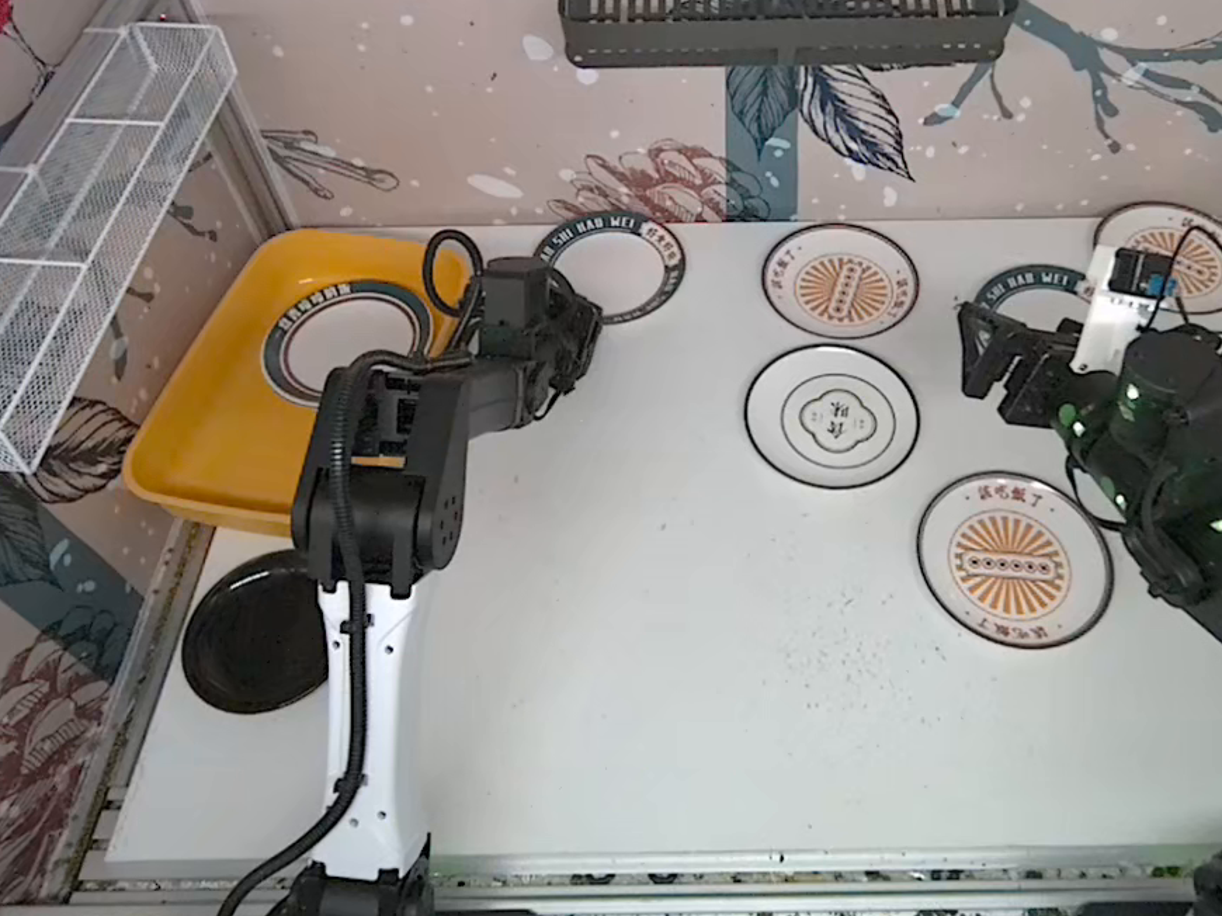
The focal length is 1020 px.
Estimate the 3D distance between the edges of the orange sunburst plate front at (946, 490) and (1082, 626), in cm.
16.7
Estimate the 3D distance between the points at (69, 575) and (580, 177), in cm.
64.7
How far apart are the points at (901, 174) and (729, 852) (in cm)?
75.2
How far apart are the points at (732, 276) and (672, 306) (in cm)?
8.5
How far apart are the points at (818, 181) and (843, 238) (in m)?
0.074
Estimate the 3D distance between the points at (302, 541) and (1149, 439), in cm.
52.1
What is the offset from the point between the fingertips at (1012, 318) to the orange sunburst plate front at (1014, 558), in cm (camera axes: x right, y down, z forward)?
4.4, 22.3, 14.4
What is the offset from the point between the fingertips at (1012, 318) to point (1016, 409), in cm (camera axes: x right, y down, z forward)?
-2.2, 6.5, -8.7
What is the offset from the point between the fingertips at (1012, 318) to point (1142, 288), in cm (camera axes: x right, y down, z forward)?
5.1, -1.9, -12.6
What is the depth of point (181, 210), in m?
1.060
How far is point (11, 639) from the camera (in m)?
0.830
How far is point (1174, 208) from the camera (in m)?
1.238
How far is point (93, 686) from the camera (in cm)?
90.7
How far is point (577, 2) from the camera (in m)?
0.948
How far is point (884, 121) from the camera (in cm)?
117.0
